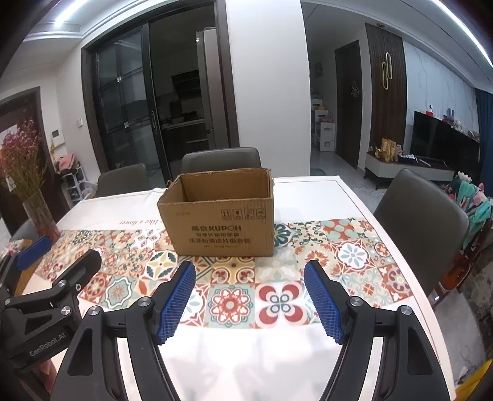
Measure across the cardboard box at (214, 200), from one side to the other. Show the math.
Physical size ≈ 20.6 cm
Opposite edges: (214, 171), (216, 255)
Size in pixels = √((216 - 214)² + (255 - 171)²) = 84 px
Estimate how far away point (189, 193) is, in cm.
49.9
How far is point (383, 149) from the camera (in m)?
1.93
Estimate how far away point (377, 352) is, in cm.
19.7
